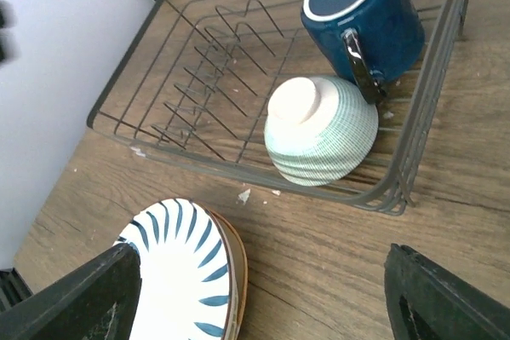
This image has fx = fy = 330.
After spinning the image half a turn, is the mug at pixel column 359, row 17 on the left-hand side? yes
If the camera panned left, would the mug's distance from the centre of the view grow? yes
